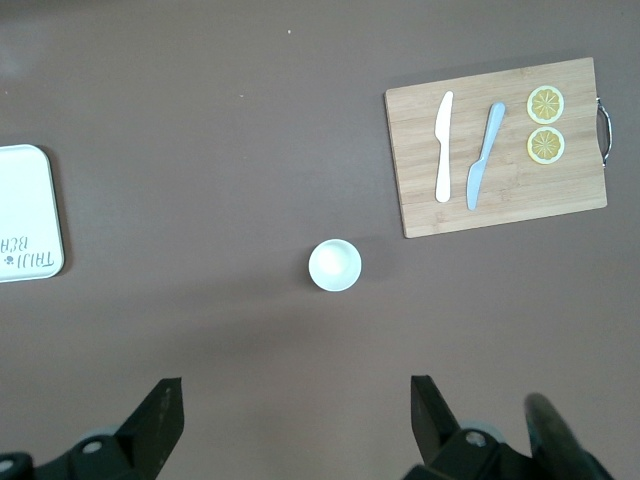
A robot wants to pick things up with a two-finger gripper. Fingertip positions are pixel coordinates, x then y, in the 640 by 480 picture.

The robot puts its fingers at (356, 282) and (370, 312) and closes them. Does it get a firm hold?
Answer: No

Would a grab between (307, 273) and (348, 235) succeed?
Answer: Yes

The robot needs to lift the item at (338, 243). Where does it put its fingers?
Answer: [[306, 267], [362, 257]]

